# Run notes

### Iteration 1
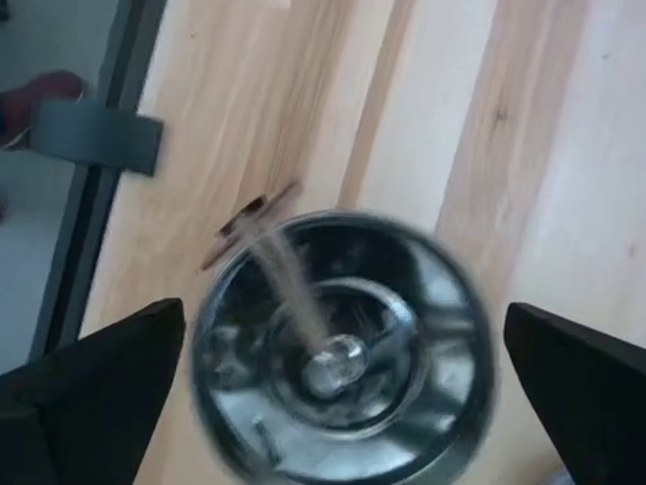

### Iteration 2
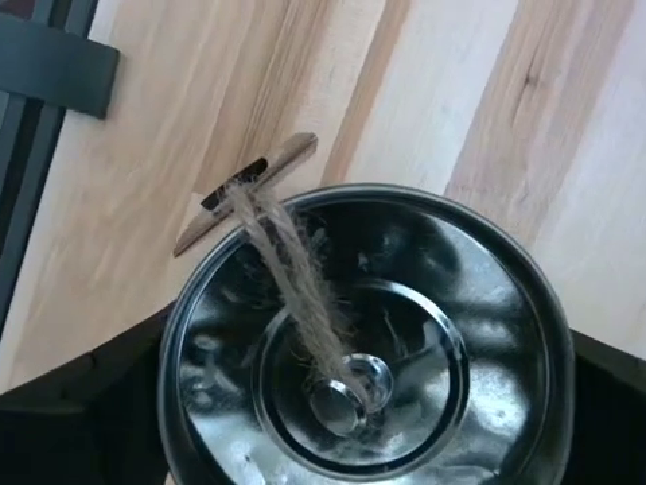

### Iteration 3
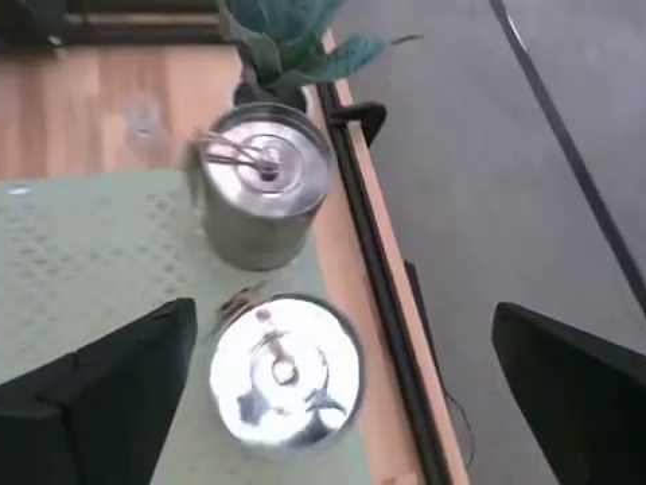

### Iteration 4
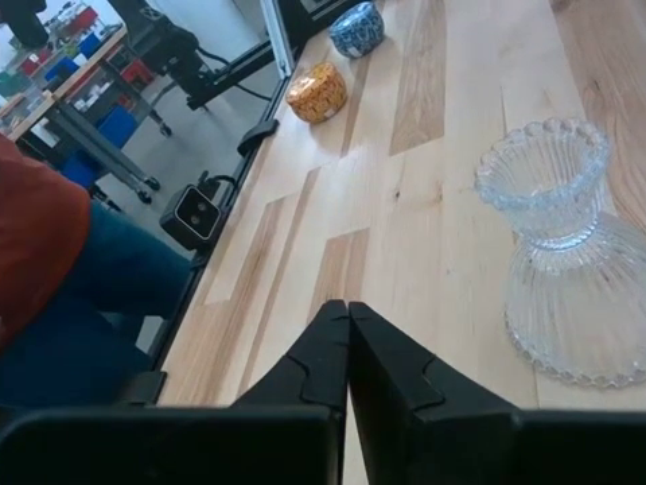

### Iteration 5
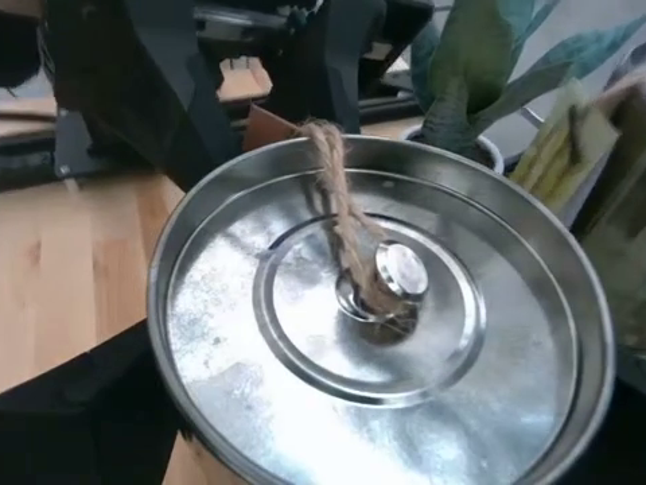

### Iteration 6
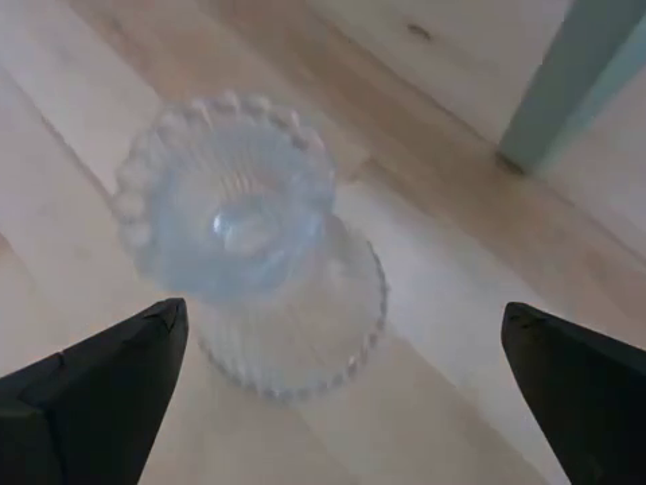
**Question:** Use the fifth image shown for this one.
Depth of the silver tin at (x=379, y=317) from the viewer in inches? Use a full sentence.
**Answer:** The camera's distance to the silver tin at (x=379, y=317) comes out to 2.9 in.

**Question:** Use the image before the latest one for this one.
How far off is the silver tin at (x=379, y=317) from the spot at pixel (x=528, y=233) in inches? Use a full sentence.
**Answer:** In the real scene, the spot at pixel (x=528, y=233) and the silver tin at (x=379, y=317) are separated by 1.4 in, point to point.

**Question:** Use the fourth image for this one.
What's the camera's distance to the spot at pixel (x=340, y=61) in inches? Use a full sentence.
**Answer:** The depth of the spot at pixel (x=340, y=61) is 22.1 in.

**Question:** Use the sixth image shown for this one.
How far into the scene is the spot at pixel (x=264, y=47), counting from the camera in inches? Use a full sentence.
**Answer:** The range from the camera to the spot at pixel (x=264, y=47) is 7.9 in.

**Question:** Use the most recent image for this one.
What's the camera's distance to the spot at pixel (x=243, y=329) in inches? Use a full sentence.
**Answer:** In camera coordinates, the spot at pixel (x=243, y=329) has a depth of 6.2 in.

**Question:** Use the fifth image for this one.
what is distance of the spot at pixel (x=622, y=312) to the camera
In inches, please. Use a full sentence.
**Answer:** The spot at pixel (x=622, y=312) has a depth from the camera of 6.5 in.

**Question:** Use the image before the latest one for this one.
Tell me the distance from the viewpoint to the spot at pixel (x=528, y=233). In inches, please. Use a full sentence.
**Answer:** The camera is separated from the spot at pixel (x=528, y=233) by 3.3 in.

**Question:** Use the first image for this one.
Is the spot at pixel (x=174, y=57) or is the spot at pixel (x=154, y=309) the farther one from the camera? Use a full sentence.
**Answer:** When the spot at pixel (x=174, y=57) and the spot at pixel (x=154, y=309) are compared by camera distance, the farther is the spot at pixel (x=174, y=57).

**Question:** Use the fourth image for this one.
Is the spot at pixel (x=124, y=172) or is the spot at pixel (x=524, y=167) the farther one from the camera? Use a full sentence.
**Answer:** Given the spot at pixel (x=124, y=172) and the spot at pixel (x=524, y=167), the farther one from the lens is the spot at pixel (x=124, y=172).

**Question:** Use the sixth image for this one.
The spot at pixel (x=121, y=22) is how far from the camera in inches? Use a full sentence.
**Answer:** Along the camera's viewing axis, the spot at pixel (x=121, y=22) is 8.4 in out.

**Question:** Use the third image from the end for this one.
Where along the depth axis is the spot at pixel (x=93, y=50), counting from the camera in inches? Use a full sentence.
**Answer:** Along the camera's viewing axis, the spot at pixel (x=93, y=50) is 138.0 in out.

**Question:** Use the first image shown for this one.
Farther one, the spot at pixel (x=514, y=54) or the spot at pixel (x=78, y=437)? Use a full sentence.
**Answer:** Between the spot at pixel (x=514, y=54) and the spot at pixel (x=78, y=437), the object deeper in the scene is the spot at pixel (x=514, y=54).

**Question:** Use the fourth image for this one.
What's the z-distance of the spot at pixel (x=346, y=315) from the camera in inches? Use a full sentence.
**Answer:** The photo places the spot at pixel (x=346, y=315) at a depth of 3.7 in.

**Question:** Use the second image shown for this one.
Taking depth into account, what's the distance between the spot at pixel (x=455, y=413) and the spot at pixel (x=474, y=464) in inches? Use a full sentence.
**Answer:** Between the spot at pixel (x=455, y=413) and the spot at pixel (x=474, y=464), the distance is 0.4 in.

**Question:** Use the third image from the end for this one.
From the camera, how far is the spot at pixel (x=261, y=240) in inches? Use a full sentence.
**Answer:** The spot at pixel (x=261, y=240) has a depth from the camera of 15.3 in.

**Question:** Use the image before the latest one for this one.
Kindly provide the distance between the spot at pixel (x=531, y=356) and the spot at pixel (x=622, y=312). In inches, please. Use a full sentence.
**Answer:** Measured in 3D, the distance from the spot at pixel (x=531, y=356) to the spot at pixel (x=622, y=312) is 4.7 in.

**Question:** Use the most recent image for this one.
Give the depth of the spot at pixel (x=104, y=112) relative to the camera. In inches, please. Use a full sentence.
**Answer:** Relative to the camera, the spot at pixel (x=104, y=112) sits at a depth of 7.7 in.

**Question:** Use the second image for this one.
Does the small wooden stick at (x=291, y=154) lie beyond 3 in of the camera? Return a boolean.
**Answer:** True

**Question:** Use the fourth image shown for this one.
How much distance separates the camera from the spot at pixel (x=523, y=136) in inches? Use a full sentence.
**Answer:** The spot at pixel (x=523, y=136) appears at a camera distance of 5.8 in.

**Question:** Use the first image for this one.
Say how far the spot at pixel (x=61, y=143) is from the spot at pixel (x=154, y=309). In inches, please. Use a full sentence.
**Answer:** Taking depth into account, the spot at pixel (x=61, y=143) and the spot at pixel (x=154, y=309) are 5.1 in apart.

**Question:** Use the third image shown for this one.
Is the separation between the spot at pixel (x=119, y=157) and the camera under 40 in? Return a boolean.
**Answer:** True

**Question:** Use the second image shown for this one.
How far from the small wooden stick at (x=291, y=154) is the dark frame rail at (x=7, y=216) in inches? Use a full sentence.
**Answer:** As the crow flies, the dark frame rail at (x=7, y=216) to the small wooden stick at (x=291, y=154) is 4.4 in.

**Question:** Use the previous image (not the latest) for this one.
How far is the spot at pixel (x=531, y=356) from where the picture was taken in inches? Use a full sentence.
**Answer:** In camera coordinates, the spot at pixel (x=531, y=356) has a depth of 2.9 in.

